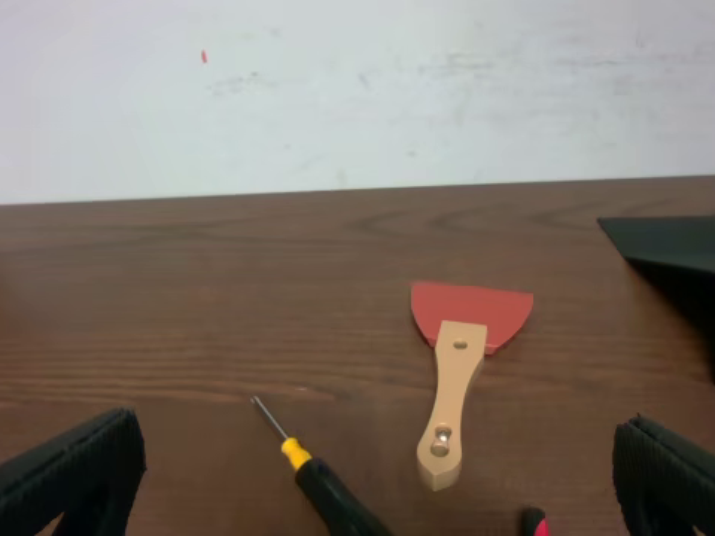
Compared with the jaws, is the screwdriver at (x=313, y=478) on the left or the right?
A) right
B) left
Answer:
B)
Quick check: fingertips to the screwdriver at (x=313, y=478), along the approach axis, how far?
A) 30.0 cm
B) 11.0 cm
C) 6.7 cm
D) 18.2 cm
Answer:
B)
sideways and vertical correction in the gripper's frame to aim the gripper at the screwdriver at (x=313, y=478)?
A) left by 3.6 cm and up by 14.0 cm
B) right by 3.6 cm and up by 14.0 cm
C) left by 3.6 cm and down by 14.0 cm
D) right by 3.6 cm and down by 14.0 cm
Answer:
C)
